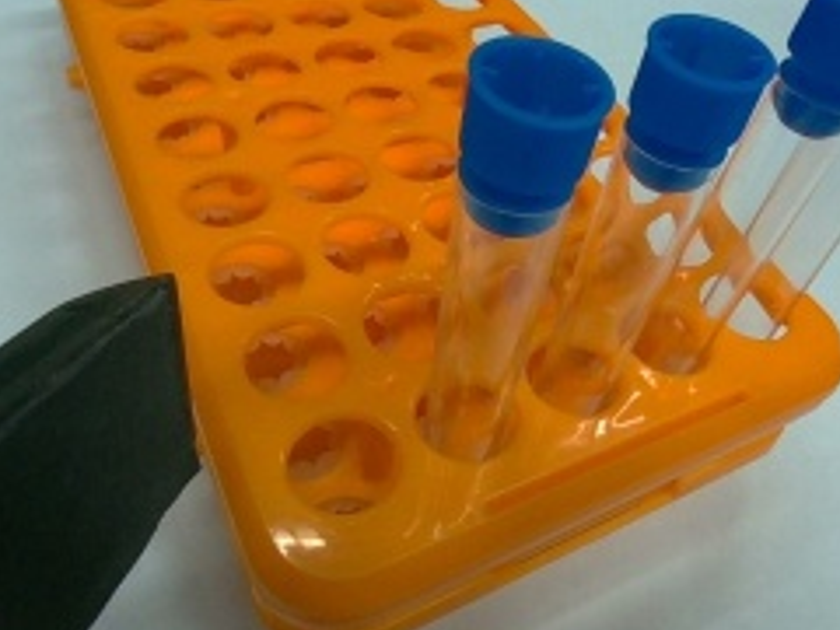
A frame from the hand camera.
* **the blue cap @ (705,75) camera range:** 9 centimeters
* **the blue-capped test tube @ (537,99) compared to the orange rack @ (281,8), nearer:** the blue-capped test tube
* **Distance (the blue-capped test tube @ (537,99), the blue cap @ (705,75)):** 2 centimeters
